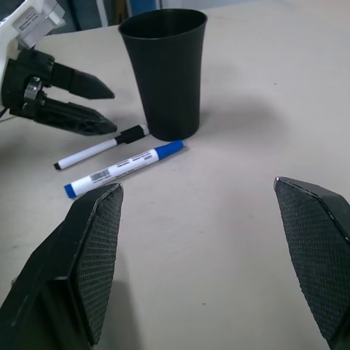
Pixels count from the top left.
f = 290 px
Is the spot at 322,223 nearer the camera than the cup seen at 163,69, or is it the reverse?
the spot at 322,223
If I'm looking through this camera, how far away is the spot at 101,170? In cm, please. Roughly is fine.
Close to 28 centimeters.
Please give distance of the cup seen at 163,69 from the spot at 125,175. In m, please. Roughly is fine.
Approximately 0.11 meters.
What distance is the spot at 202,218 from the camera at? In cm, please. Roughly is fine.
It's roughly 24 centimeters from the lens.
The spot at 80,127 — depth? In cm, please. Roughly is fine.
Approximately 30 centimeters.
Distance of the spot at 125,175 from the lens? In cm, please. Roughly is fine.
29 centimeters.
